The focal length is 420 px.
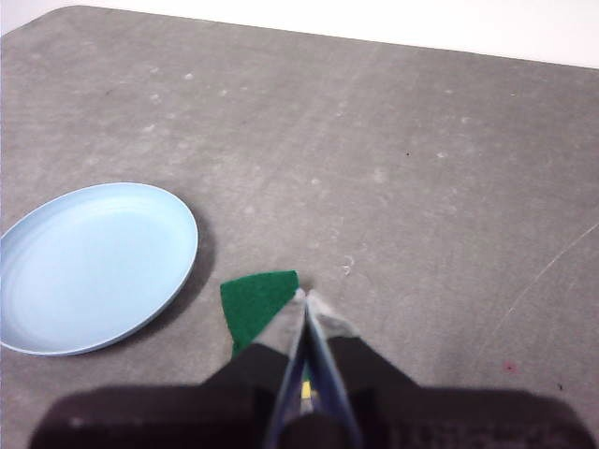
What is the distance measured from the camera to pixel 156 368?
347mm

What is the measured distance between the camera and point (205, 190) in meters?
0.491

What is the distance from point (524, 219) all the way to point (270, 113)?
35.1 cm

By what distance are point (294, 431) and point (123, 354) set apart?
1.051 feet

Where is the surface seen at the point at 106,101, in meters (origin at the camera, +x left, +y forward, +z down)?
(0.299, 0.631, -0.182)

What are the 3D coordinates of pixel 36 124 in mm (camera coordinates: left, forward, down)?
(380, 595, -138)

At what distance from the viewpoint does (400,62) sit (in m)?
0.681

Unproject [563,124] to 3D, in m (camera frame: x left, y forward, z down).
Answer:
(-0.330, 0.546, -0.127)

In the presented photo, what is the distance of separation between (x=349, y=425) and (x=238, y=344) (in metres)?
0.291

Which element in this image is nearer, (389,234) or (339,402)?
(339,402)

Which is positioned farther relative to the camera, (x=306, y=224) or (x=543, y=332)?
(x=306, y=224)

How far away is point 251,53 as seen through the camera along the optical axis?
0.719m

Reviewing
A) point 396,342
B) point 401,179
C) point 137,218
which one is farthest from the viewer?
point 401,179

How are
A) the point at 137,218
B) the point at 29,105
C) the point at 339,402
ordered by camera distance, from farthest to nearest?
the point at 29,105
the point at 137,218
the point at 339,402

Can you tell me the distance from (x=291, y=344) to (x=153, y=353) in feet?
0.984

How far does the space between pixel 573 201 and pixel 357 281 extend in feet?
0.836

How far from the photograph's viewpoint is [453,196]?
466 mm

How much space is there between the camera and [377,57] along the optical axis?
0.694 m

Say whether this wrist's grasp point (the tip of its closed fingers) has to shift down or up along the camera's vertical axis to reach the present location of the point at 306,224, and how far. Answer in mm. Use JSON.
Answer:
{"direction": "up", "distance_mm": 25}

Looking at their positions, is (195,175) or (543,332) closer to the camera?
(543,332)

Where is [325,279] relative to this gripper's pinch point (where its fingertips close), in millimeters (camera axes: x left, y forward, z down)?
(-17, 265, 27)

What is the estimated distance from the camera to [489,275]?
1.291 ft

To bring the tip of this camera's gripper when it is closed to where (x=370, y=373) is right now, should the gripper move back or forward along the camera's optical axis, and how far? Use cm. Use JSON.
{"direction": "back", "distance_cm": 5.0}

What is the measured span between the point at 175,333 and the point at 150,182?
0.690 ft

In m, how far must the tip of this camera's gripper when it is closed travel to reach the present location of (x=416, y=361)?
0.241

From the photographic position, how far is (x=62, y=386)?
1.112 ft

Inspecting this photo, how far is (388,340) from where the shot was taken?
0.354 meters
